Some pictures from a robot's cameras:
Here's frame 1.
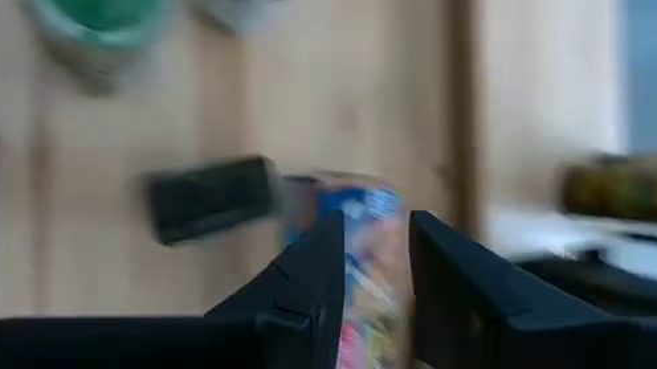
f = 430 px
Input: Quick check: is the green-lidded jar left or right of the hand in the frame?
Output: left
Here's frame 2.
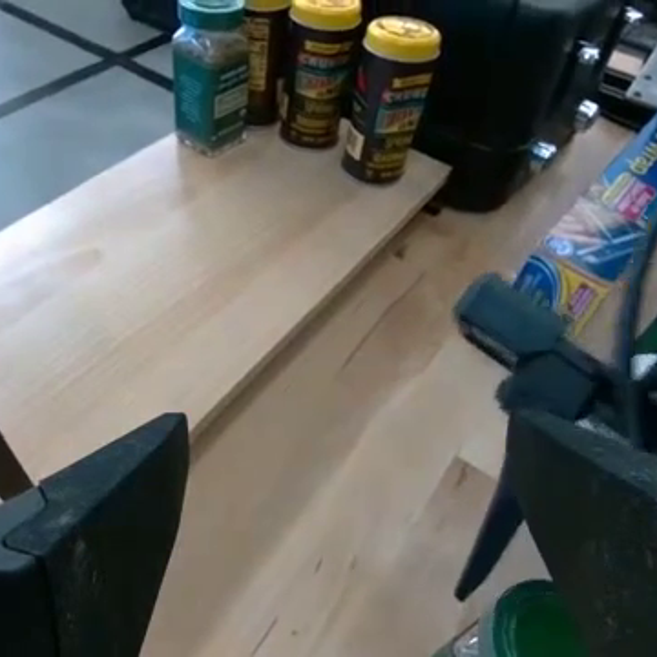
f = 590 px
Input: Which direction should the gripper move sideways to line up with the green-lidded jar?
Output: left
